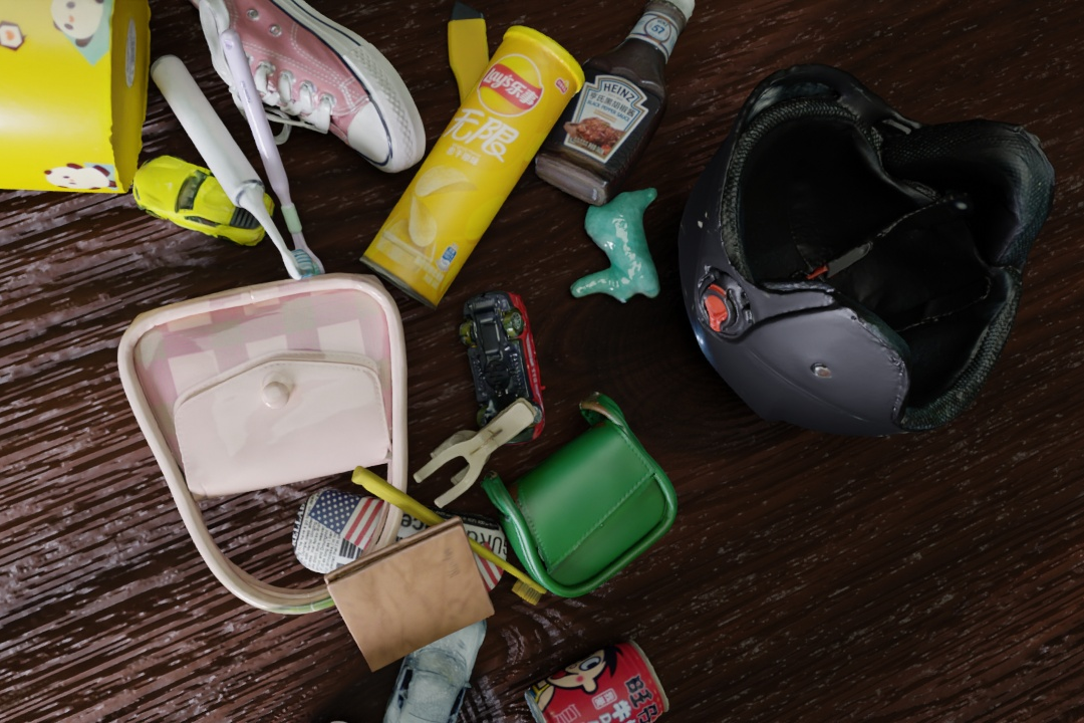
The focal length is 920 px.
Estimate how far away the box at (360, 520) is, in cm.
70.3
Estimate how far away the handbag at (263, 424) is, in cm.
65.8
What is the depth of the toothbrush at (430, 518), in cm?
66.5
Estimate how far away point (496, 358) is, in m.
0.69
